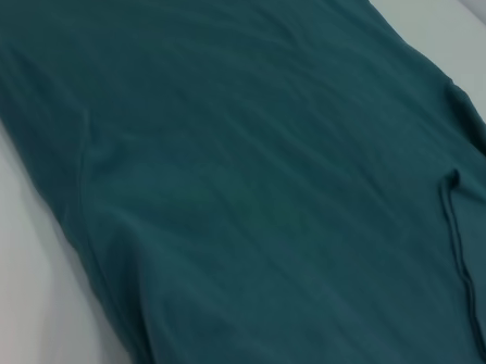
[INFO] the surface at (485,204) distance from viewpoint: 50.1cm
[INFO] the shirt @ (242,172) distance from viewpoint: 36.3cm
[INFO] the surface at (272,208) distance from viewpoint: 35.1cm
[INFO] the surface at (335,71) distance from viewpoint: 56.7cm
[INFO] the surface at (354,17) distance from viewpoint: 71.2cm
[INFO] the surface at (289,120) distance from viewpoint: 44.7cm
